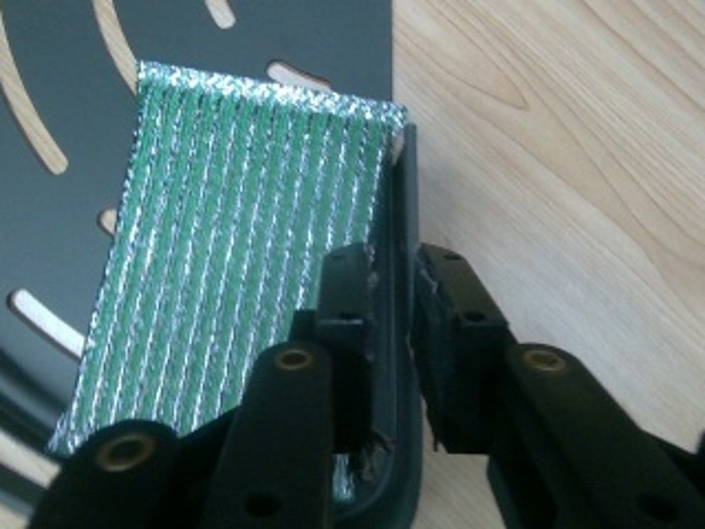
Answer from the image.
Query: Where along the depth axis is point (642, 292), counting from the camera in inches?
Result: 6.9
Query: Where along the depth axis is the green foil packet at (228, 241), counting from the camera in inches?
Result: 4.9
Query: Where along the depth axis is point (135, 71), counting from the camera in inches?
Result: 6.8
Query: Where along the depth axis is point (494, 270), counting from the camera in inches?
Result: 6.8
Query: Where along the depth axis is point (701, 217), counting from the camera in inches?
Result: 7.1
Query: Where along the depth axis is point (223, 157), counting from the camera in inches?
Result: 5.0
